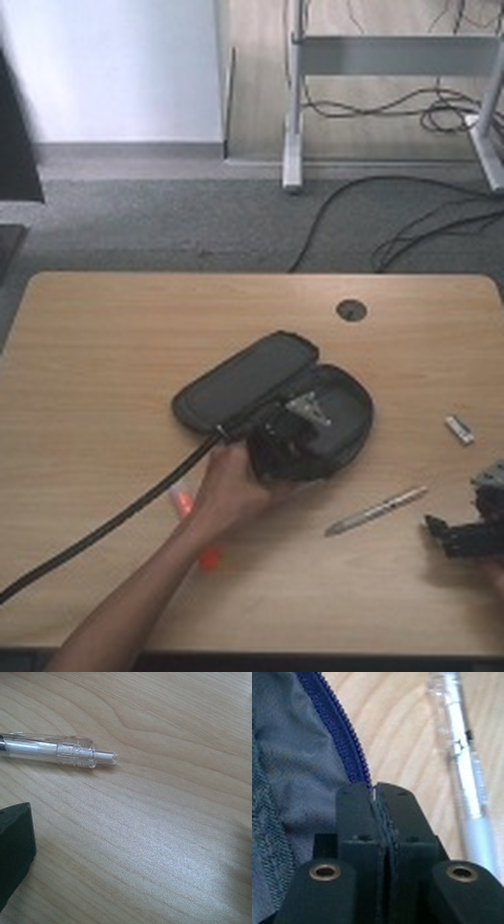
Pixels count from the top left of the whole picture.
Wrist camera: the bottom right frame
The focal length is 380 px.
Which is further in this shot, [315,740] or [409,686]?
[409,686]

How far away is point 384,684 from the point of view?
18.6cm

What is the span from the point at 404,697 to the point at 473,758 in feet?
0.15

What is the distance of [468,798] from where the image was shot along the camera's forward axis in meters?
0.16

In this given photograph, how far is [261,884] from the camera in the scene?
11.8cm

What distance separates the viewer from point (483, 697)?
20.1 cm

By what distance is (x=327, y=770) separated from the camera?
0.14 m

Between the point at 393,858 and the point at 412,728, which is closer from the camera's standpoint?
the point at 393,858

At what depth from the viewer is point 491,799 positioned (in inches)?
6.85

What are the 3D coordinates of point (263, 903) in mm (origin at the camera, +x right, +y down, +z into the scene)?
(-36, 33, 115)

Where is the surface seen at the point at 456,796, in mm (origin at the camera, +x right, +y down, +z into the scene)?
(34, 0, 170)

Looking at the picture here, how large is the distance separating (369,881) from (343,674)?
4.89 inches

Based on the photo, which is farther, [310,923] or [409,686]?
[409,686]

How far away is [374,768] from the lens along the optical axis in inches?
6.45

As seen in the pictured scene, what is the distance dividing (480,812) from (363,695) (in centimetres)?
7.5

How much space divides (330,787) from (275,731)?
0.117ft

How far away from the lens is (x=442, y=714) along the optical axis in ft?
0.60
